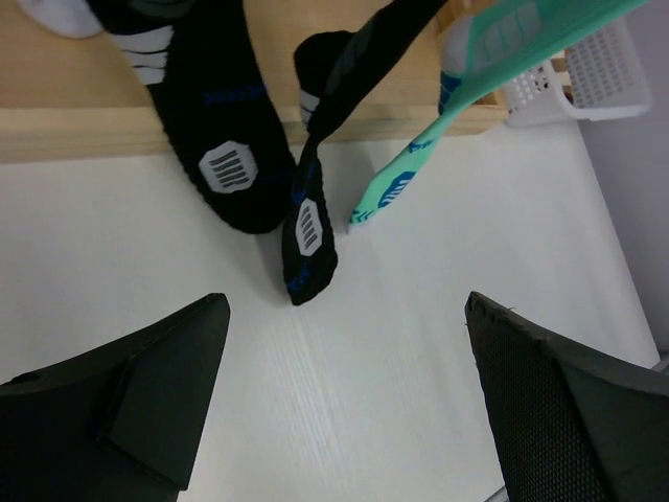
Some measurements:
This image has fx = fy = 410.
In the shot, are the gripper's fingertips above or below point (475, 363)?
The gripper's fingertips appear above point (475, 363) in the shot.

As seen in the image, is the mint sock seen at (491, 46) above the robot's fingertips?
Yes.

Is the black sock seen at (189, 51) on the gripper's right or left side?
The answer is left.

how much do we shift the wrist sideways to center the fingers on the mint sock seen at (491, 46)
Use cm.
Something like 11.1 centimetres to the right.

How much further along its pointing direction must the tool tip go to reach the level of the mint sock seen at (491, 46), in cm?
Around 23.5 centimetres to go.

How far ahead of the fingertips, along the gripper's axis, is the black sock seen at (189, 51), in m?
0.174 metres or so.

